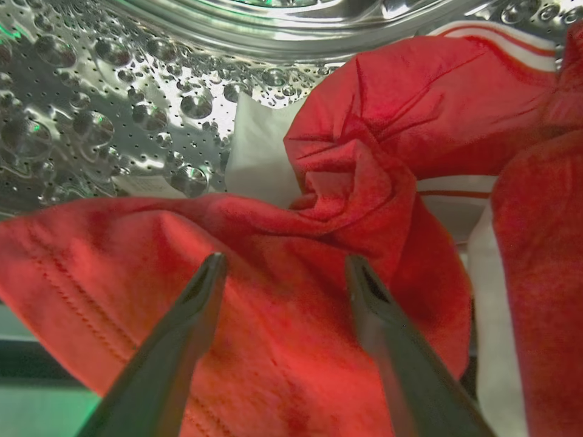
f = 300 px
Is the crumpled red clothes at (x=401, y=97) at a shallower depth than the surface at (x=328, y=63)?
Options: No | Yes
Yes
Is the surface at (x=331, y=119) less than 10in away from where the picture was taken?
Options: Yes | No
Yes
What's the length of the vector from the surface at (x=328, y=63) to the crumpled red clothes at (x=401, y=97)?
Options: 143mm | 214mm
143mm
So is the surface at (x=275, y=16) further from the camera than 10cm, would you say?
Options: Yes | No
Yes
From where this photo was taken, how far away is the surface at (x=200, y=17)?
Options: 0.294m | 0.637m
0.294m
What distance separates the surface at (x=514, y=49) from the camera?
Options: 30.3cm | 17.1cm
17.1cm
